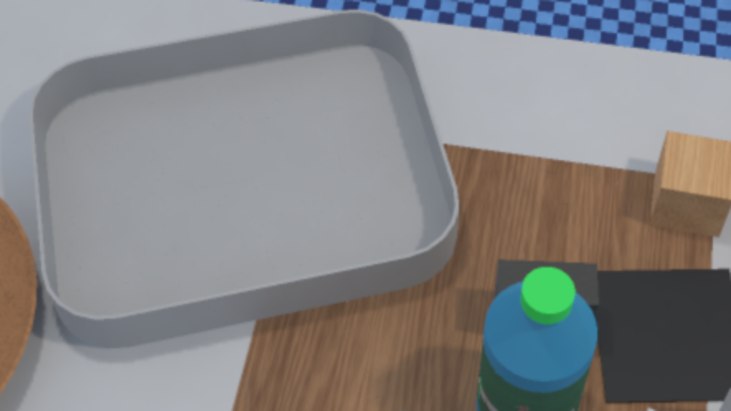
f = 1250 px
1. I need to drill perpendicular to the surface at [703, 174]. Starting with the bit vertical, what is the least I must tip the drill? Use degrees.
0
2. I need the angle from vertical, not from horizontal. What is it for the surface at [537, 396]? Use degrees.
0
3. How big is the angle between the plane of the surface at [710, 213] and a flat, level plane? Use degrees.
90
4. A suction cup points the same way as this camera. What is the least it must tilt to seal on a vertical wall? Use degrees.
57
